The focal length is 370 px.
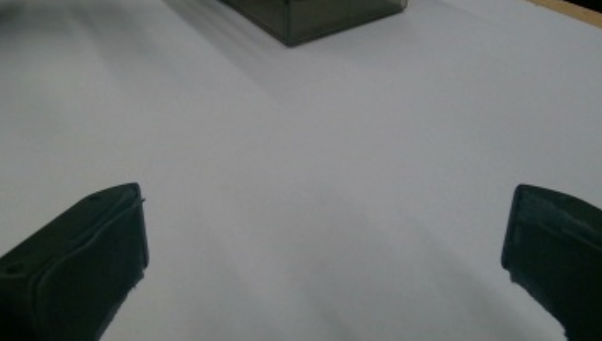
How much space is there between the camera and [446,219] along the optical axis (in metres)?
0.18

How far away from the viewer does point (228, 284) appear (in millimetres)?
146

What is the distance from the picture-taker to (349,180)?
0.624 ft

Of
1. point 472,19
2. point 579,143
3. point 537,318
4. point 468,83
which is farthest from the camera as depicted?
point 472,19

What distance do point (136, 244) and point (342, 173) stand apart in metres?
0.13

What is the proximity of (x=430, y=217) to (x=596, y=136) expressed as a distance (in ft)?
0.45

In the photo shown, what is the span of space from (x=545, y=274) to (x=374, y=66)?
21.8 cm

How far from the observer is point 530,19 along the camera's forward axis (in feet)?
1.14

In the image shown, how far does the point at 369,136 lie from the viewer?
0.708ft

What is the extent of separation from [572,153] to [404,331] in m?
0.16

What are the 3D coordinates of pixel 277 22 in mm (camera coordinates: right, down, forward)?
(-18, -114, 282)

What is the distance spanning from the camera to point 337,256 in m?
0.16

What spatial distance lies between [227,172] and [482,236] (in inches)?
5.03

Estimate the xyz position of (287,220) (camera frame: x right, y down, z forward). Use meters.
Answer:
(-0.006, 0.024, 0.170)

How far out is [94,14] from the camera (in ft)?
1.03

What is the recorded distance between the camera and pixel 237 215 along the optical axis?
0.560 feet

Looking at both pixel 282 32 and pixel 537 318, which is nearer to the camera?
pixel 537 318

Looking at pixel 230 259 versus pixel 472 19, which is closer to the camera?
pixel 230 259

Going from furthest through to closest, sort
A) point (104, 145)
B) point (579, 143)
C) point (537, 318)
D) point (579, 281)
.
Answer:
point (579, 143)
point (104, 145)
point (537, 318)
point (579, 281)

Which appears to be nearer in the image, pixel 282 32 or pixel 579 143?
pixel 579 143

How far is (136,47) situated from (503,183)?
0.881 feet

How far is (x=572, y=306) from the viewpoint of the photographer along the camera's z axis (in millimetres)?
73

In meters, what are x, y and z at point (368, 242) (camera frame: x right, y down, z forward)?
(0.030, 0.032, 0.164)
